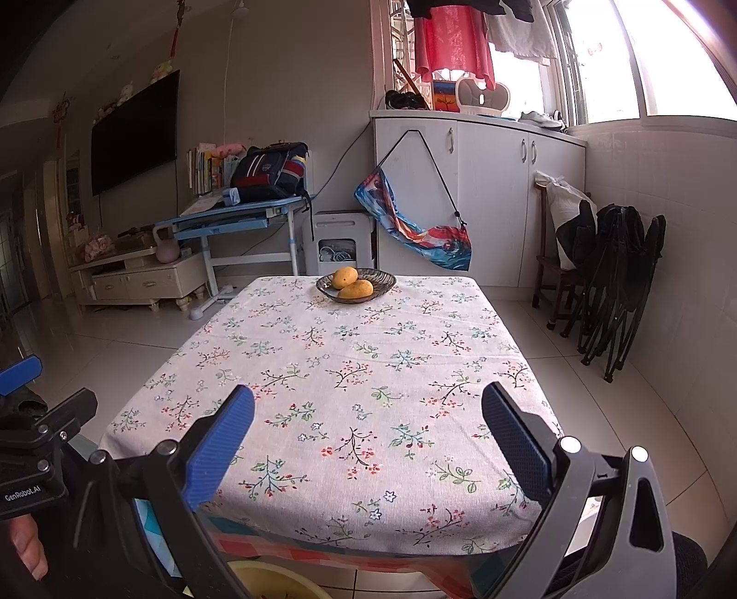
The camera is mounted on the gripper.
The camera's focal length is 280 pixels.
(1) If I'm looking through this camera, how far away is pixel (570, 286)? [meters] Leave out the unit.
Solution: 1.21
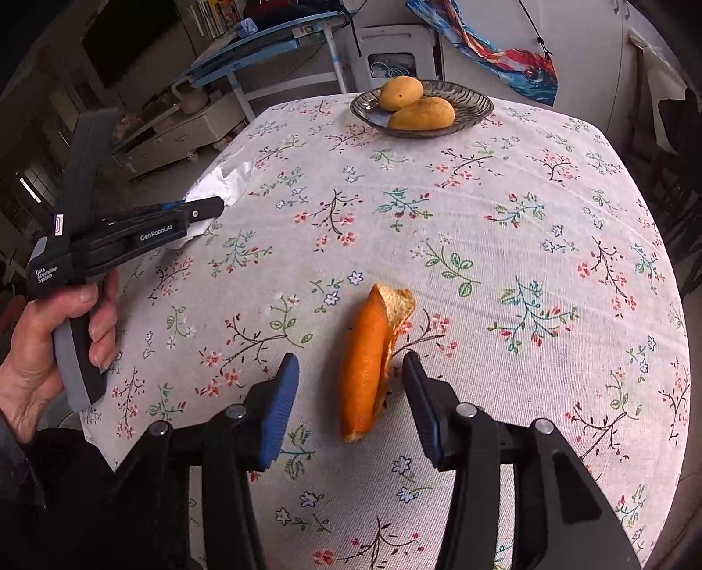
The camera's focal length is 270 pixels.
(2) If I'm looking through this camera, how far away is pixel (436, 183)? [meters] Leave out the unit.
Solution: 0.18
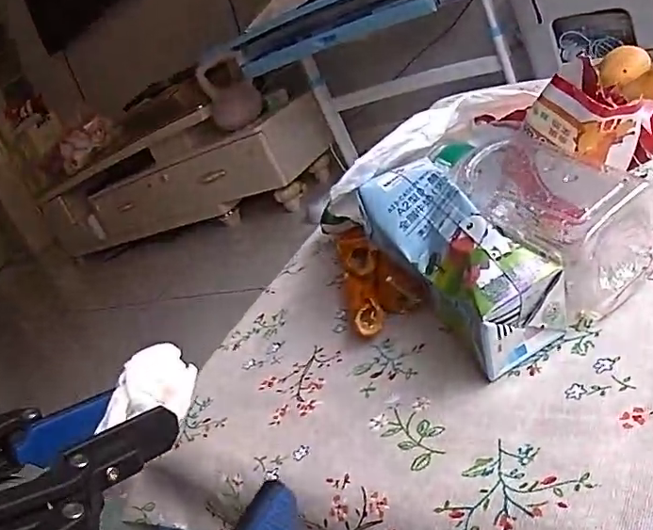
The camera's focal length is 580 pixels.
(3) If I'm looking through this camera, how far away is pixel (246, 355)? [meters] Leave out the unit.
Solution: 0.36
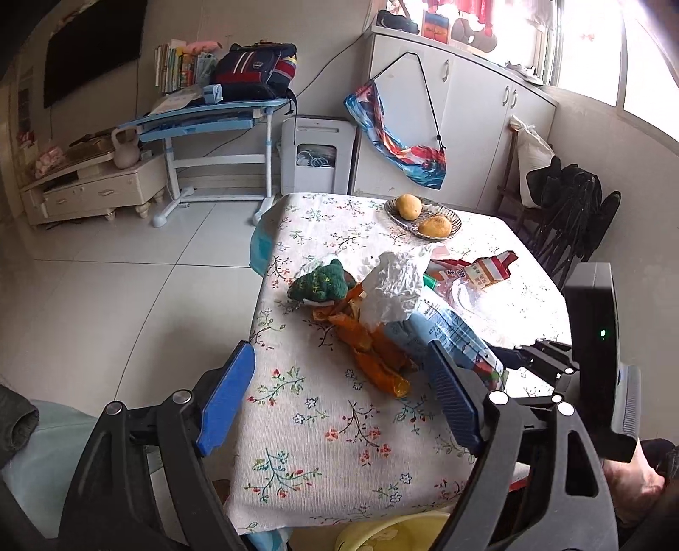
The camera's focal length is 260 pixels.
(4) If I'm looking through this camera, how far away is pixel (152, 246)? [meters] Leave out the unit.
Solution: 1.01
